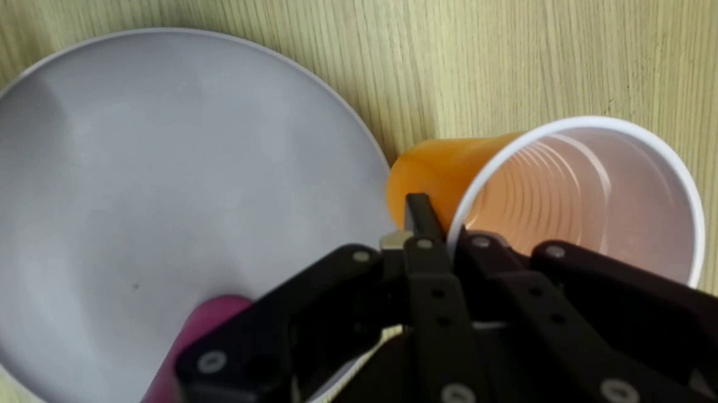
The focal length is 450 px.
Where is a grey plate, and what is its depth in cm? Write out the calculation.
Location: (149, 143)
Edges: (54, 54), (214, 294)
Size in pixels = sqrt((214 - 54)^2 + (294 - 54)^2) = 288 px
Physical size: about 16.8 cm
Depth = focal length * physical size / size in pixels = 450 * 16.8 / 288 = 26.2 cm
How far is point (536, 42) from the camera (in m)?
0.28
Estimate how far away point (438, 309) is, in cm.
9.3
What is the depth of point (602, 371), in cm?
7.3
